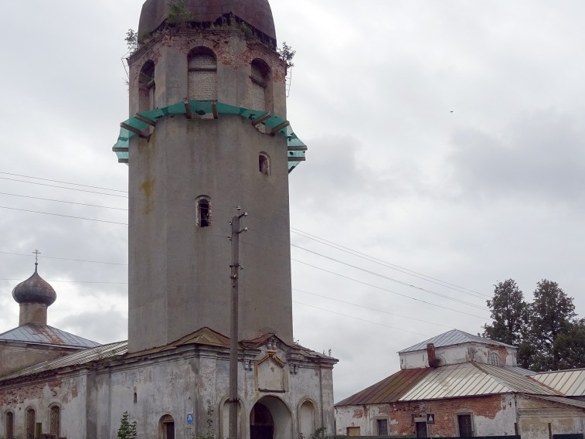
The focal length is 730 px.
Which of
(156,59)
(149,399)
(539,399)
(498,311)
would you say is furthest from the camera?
(498,311)

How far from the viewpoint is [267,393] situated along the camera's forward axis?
84.6 ft

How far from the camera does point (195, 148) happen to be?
28.1 m

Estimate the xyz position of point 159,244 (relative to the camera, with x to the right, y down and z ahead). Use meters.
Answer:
(-4.96, 0.94, 27.47)

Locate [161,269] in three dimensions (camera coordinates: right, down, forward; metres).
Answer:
(-4.85, 1.84, 27.16)

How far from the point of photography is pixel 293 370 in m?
27.1

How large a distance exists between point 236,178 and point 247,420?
9.06m

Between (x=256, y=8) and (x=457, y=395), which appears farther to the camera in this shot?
(x=457, y=395)

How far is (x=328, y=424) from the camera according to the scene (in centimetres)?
2784

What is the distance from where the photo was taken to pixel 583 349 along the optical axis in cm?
5719

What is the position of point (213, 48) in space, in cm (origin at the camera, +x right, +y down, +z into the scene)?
(-310, -674, 2920)

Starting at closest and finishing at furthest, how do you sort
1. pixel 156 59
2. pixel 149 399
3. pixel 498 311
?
pixel 149 399
pixel 156 59
pixel 498 311

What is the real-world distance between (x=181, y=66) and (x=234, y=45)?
7.39 ft

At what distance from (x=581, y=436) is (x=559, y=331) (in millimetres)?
24027

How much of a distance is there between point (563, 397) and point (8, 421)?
94.2ft

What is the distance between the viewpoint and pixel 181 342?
83.3 feet

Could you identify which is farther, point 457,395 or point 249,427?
point 457,395

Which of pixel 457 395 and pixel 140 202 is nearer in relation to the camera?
pixel 140 202

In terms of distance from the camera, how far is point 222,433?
23.7 metres

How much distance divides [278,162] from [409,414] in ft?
58.5

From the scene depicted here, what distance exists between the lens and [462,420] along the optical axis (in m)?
37.7

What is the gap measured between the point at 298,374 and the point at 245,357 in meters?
2.95

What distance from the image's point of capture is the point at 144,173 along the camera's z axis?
29.2 m
